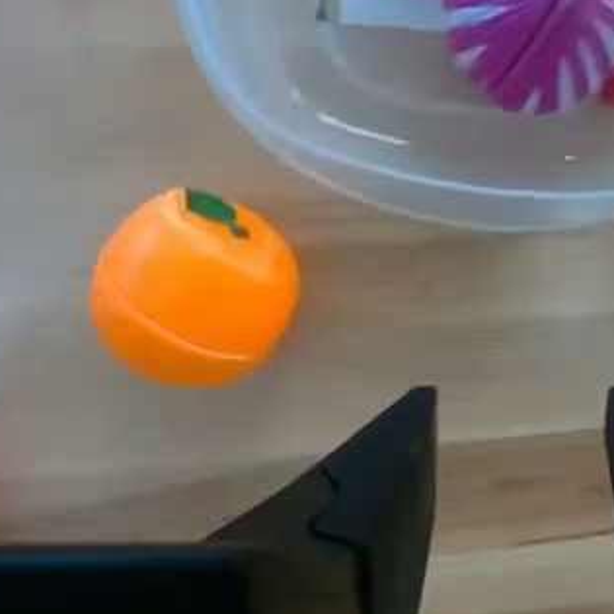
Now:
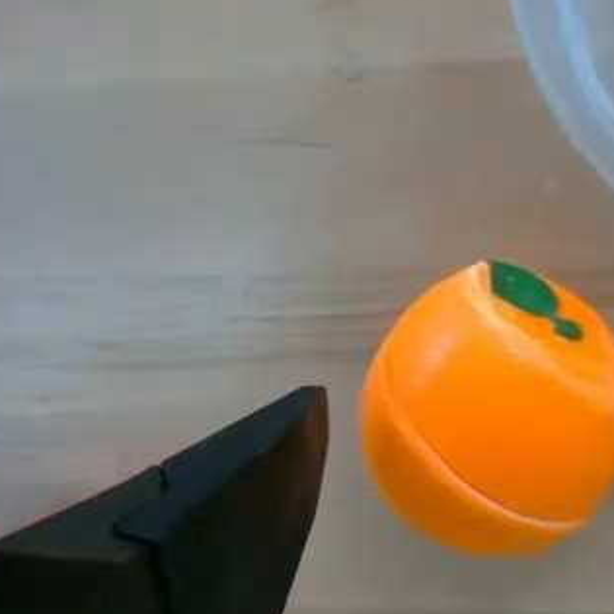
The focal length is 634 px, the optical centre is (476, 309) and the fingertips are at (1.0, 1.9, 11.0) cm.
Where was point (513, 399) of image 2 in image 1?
[194, 273]
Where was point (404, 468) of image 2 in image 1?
[122, 328]
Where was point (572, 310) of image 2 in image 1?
[245, 220]
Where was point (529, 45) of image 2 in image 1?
[188, 31]
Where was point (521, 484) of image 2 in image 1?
[203, 329]
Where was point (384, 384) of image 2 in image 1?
[104, 270]
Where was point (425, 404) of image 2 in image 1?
[133, 281]
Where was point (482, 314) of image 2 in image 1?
[172, 220]
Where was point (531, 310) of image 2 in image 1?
[214, 220]
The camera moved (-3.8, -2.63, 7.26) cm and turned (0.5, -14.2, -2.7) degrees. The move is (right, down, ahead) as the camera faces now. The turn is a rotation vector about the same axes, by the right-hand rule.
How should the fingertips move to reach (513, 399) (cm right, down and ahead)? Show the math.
Same point in image 1: (194, 273)
Lens distortion: small
With the camera's turn undone = (194, 273) rotated by (-0.5, 14.2, 2.7) degrees = (368, 272)
Shift in x = 368 - 513 = -145 px
Pixels from centre = 368 - 476 = -108 px
Depth = (focal length × move right - pixels from centre × move ahead) / shift = (634 × (-3.8) - (-108) × 7.26) / (-145) = (-2409.2 - (-784.08)) / (-145) = -1625.12 / (-145) = 11.2 cm
Right of the camera = (x - centre x) × depth / focal length = (513 - 476) × 11.2 / 634 = 0.7 cm
Down from the camera = (y - centre y) × depth / focal length = (399 - 309) × 11.2 / 634 = 1.6 cm
From the fingertips = (right, down, depth) - fingertips = (0.7, 1.6, 11.2) - (1.0, 1.9, 11.0) = (-0.3, -0.3, 0.2) cm
Between the fingers? yes
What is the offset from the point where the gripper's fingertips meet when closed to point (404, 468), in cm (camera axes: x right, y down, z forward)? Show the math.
Same point in image 1: (122, 328)
Lens distortion: small
With the camera's turn undone = (122, 328) rotated by (-0.5, 14.2, 2.7) degrees = (306, 320)
Shift in y = 320 - 468 = -148 px
Pixels from centre = 320 - 309 = 11 px
Depth = (focal length × move down - pixels from centre × move ahead) / shift = (634 × (-2.63) - 11 × 7.26) / (-148) = (-1667.42 - 79.86) / (-148) = -1747.28 / (-148) = 11.8 cm
Right of the camera = (x - centre x) × depth / focal length = (404 - 476) × 11.8 / 634 = -1.3 cm
Down from the camera = (y - centre y) × depth / focal length = (468 - 309) × 11.8 / 634 = 3.0 cm
From the fingertips = (right, down, depth) - fingertips = (-1.3, 3.0, 11.8) - (1.0, 1.9, 11.0) = (-2.3, 1.1, 0.8) cm
Between the fingers? maybe
